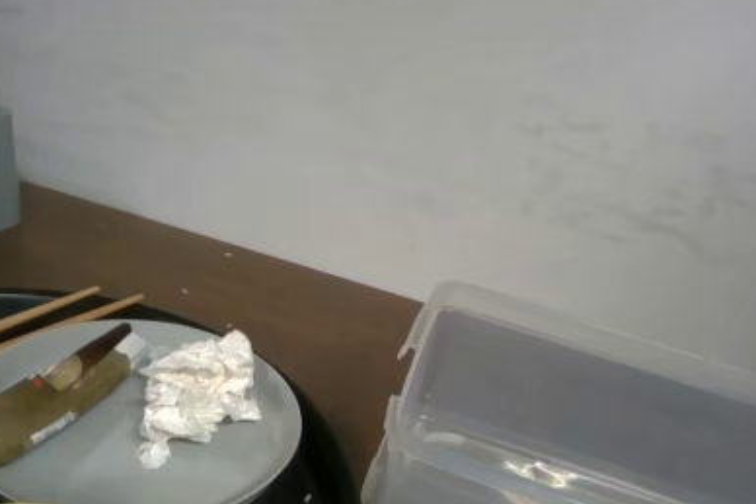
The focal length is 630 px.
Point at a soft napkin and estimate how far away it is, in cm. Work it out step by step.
Pixel: (201, 378)
Endpoints: (142, 419), (253, 366)
Size in pixels = √((253 - 142)² + (419 - 366)²) = 123 px
Physical size ≈ 7.3 cm
Distance = focal length × physical size / size in pixels = 630 × 7.3 / 123 = 37.4 cm
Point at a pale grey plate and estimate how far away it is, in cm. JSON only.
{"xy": [80, 473], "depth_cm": 32.4}
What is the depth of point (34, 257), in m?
0.543
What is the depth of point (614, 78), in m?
0.505
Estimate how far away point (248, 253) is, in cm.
64.5
